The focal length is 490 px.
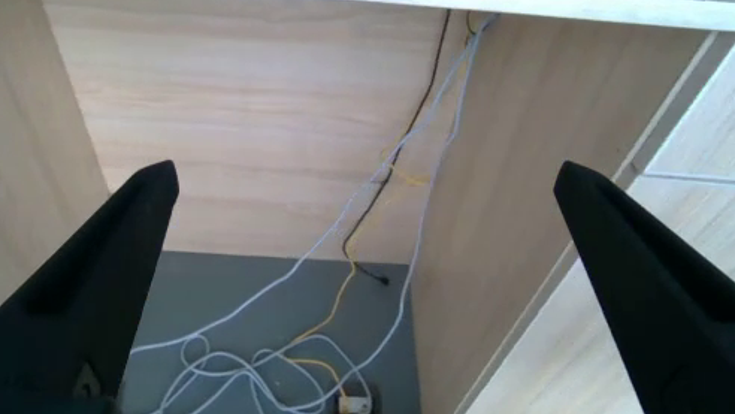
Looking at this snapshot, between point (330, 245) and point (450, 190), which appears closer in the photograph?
point (450, 190)

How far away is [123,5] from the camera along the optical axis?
818 millimetres

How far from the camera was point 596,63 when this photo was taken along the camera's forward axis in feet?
1.696

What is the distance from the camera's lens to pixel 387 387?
1.148 meters

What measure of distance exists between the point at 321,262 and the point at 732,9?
1.105m

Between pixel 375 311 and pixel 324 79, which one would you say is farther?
pixel 375 311

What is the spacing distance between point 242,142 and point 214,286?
41.4 cm

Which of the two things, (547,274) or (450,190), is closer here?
(547,274)

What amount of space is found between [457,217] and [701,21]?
655mm

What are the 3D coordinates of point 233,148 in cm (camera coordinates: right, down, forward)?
(-28.1, -12.0, 105.2)

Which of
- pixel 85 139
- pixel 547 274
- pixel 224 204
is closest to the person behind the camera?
pixel 547 274

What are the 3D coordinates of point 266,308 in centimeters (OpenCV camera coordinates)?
(-24.5, 25.1, 122.7)

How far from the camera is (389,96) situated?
0.961 metres

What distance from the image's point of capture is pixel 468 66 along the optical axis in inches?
35.07

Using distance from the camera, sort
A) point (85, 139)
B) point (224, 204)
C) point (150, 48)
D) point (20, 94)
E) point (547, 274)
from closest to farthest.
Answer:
1. point (547, 274)
2. point (20, 94)
3. point (150, 48)
4. point (85, 139)
5. point (224, 204)

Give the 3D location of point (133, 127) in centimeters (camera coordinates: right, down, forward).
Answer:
(-47.8, -16.0, 100.6)

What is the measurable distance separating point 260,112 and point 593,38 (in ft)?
2.088

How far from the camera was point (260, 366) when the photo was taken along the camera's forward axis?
1.142 meters

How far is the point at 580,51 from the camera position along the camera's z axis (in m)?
0.550

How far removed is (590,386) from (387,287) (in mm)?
617

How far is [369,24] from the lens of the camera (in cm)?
85.5

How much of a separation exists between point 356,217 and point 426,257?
192 mm

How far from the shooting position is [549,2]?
0.288 metres
